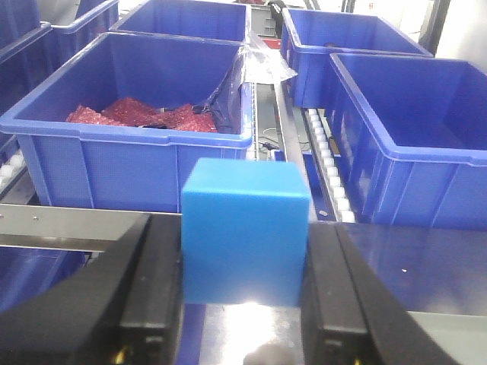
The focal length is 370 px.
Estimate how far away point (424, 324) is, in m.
0.41
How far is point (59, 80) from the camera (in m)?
0.66
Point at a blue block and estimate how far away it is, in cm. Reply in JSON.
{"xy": [246, 208], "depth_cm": 9.5}
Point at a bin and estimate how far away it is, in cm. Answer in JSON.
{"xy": [409, 127], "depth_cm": 94.8}
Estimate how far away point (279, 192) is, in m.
0.09
